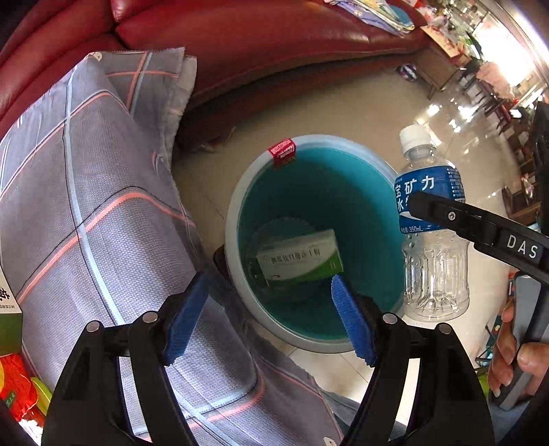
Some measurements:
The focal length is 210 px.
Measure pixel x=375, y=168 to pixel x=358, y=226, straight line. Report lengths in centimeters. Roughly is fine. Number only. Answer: 12
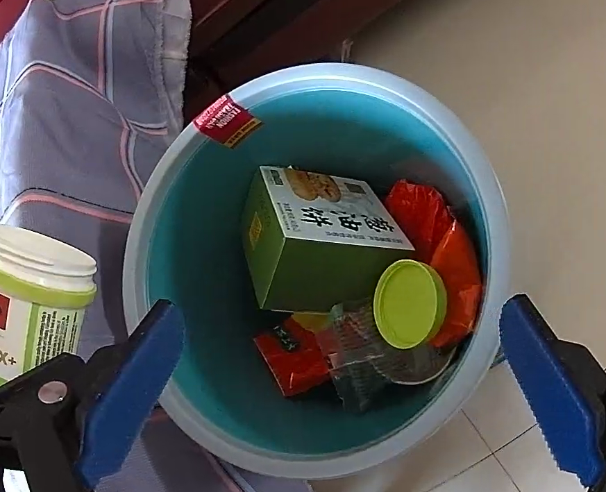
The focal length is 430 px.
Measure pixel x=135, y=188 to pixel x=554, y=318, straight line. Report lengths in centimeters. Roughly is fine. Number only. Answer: 55
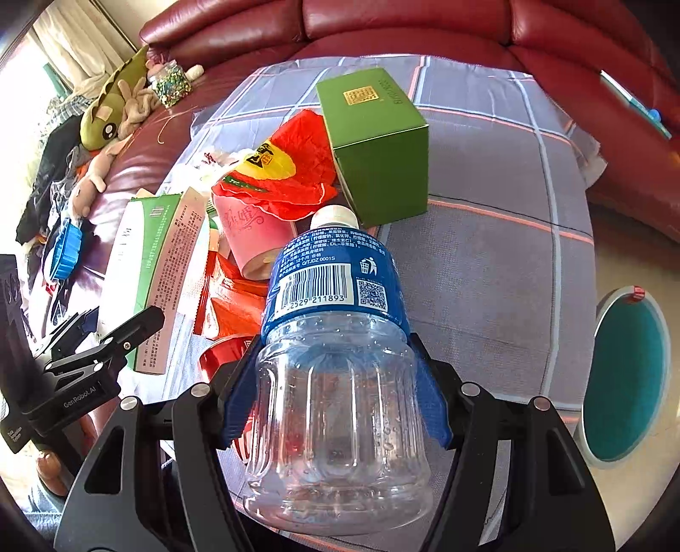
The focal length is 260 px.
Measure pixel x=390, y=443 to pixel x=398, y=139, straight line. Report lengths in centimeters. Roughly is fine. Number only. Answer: 15
